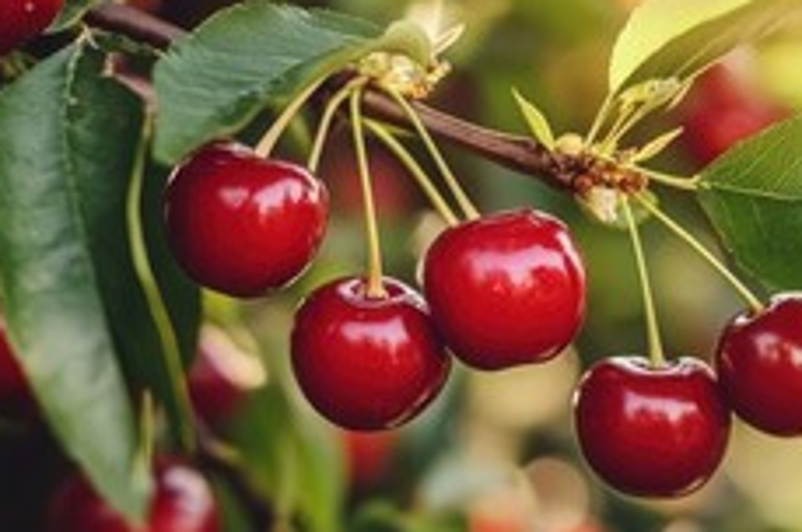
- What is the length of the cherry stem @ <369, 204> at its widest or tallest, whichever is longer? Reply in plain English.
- close to 2.8 centimeters
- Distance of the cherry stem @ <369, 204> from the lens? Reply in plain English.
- It's roughly 35.6 centimeters from the lens.
